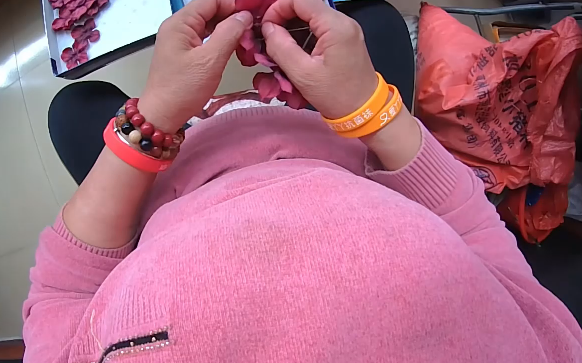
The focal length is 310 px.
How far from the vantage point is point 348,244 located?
0.15 meters

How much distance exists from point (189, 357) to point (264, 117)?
24.7cm

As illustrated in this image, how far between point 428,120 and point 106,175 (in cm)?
66.7

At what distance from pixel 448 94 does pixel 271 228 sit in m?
0.62

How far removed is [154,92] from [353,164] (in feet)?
0.62

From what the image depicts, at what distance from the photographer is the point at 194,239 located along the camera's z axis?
0.508ft

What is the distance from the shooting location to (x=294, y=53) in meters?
0.20

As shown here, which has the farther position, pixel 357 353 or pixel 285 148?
pixel 285 148

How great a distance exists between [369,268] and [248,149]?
169mm

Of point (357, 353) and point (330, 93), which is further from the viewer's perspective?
point (330, 93)

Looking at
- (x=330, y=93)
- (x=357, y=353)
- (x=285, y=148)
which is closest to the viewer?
(x=357, y=353)

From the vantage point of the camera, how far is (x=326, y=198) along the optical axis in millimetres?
177

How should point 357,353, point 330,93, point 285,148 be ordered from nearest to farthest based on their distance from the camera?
point 357,353 → point 330,93 → point 285,148

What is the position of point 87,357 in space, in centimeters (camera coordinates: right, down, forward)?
(-10.9, 9.4, 11.7)

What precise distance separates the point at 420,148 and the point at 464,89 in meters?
0.50

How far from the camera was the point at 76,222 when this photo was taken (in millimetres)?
211

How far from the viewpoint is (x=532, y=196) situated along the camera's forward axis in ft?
2.48

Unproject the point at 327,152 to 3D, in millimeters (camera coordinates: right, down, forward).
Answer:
(34, -28, 283)

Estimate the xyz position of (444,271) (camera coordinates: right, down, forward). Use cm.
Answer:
(8.6, 4.7, 14.7)

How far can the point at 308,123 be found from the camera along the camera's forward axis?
30.7 cm

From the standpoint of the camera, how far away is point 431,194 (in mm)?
258

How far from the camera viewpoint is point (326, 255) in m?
0.15
